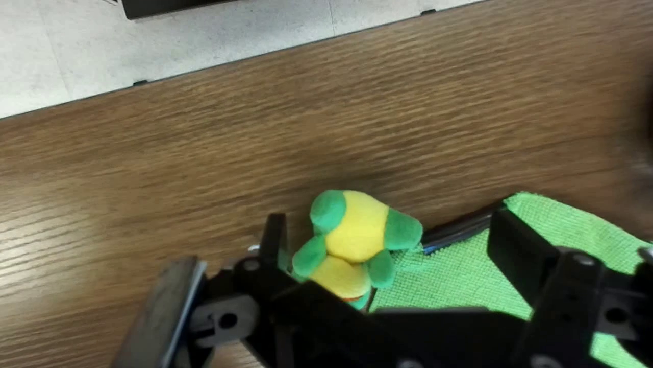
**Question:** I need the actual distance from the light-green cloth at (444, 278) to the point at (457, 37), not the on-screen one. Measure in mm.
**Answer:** 129mm

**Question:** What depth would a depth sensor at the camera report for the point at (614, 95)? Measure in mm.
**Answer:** 196mm

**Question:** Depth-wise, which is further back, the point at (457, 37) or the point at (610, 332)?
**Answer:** the point at (457, 37)

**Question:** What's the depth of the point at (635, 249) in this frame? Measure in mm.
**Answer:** 207mm

